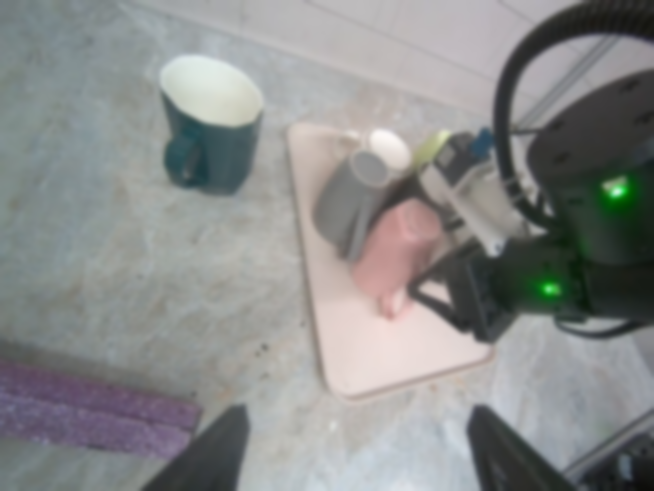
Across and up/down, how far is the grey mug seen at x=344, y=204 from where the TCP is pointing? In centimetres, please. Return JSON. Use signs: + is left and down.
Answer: {"left_cm": 1.2, "down_cm": -0.1}
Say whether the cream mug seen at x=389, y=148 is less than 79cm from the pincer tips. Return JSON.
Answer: {"value": true}
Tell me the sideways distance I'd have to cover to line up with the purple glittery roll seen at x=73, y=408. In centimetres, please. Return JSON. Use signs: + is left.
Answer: {"left_cm": 18.9}
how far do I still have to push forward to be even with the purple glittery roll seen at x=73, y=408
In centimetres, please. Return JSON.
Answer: {"value_cm": 6.3}
